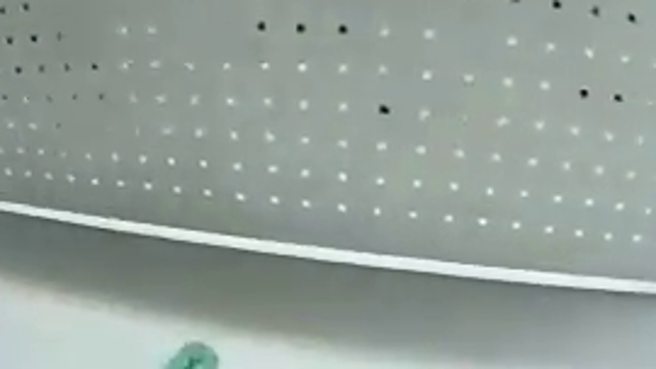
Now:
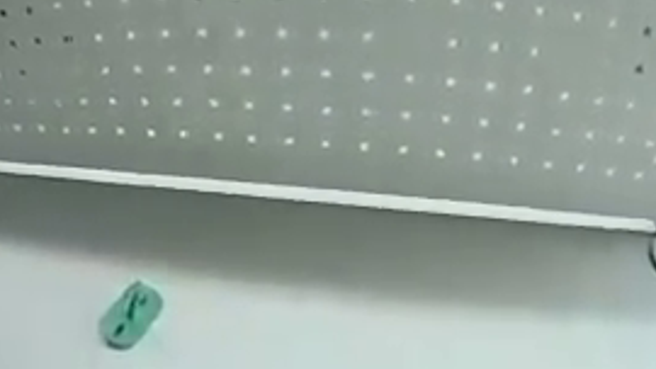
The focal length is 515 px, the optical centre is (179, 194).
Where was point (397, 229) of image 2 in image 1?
[432, 293]
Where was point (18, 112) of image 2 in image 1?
[70, 164]
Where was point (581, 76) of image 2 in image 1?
[610, 153]
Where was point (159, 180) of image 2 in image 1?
[206, 237]
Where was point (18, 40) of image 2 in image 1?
[76, 93]
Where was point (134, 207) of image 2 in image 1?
[182, 263]
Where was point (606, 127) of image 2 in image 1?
[630, 199]
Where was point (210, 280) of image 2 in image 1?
[257, 337]
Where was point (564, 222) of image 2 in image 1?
[587, 286]
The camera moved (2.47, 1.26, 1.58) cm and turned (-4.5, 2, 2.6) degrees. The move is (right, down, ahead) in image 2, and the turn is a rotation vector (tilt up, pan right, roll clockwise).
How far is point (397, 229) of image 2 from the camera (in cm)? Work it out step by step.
Match in image 1: (432, 293)
Lens distortion: too large to triangulate
Estimated depth: about 32.7 cm
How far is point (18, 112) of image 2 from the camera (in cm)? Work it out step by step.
Match in image 1: (70, 164)
Lens distortion: too large to triangulate
Estimated depth: about 41.6 cm
